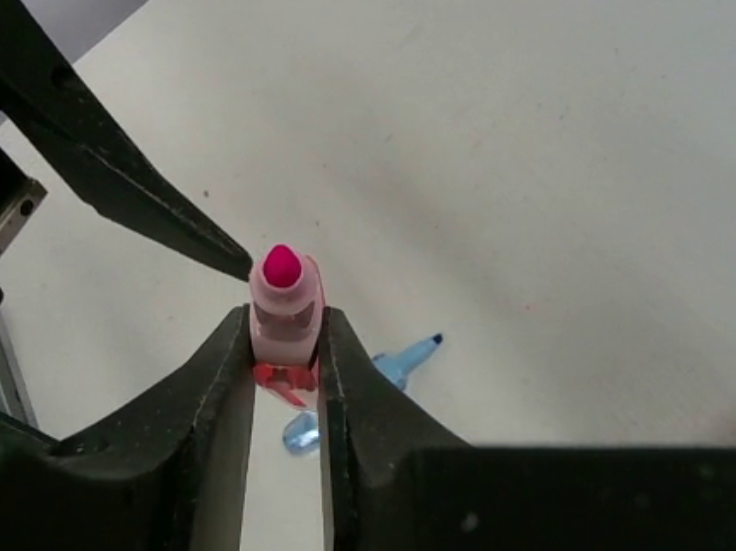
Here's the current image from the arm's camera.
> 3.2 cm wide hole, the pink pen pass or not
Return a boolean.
true
